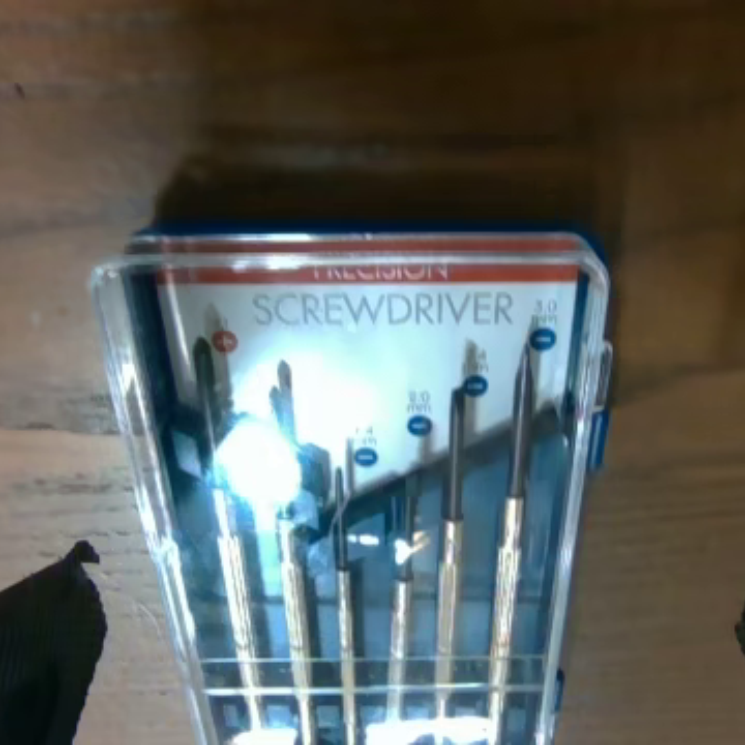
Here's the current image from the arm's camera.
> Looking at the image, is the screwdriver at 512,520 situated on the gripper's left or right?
Right.
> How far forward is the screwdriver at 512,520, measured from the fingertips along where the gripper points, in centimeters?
Approx. 2.6 centimeters.
